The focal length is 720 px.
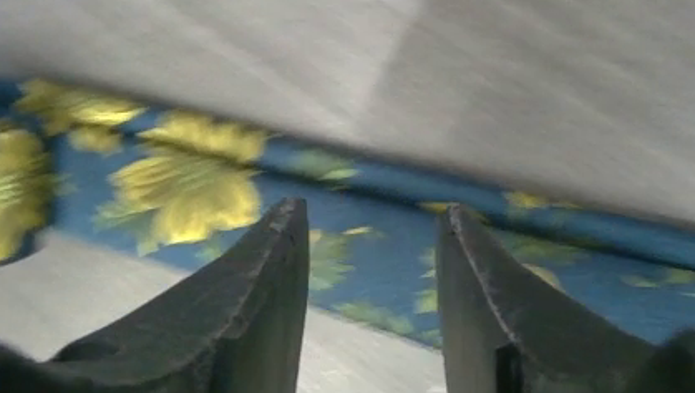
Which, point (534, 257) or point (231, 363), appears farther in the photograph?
point (534, 257)

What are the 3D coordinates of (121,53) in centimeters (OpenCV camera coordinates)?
(-6.3, -4.0, 20.1)

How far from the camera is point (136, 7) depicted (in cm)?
19.4

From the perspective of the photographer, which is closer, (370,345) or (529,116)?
(529,116)

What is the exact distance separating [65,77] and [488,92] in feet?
0.404

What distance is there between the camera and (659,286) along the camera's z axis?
6.56 inches

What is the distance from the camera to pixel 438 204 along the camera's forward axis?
183mm

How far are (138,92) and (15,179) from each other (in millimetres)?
40

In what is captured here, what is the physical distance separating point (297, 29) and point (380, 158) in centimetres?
3.9

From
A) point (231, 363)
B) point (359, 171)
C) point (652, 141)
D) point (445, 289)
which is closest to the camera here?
point (231, 363)

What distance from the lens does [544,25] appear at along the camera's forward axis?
16.0 cm

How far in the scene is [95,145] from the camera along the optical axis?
0.674ft

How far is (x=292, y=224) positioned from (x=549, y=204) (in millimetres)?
74

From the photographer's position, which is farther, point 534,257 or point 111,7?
point 111,7

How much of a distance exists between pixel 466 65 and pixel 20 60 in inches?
5.25

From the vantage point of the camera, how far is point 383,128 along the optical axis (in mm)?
184

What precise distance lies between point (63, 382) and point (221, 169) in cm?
15.7

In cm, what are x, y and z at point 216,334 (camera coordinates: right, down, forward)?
(-1.4, 1.5, 8.2)

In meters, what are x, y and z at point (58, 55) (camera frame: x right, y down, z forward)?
(-0.083, -0.041, 0.209)

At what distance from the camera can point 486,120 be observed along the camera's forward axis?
0.569 ft

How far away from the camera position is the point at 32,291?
248 millimetres

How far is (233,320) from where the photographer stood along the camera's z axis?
86mm

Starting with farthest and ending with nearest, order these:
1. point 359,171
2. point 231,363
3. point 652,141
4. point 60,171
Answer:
point 60,171
point 359,171
point 652,141
point 231,363
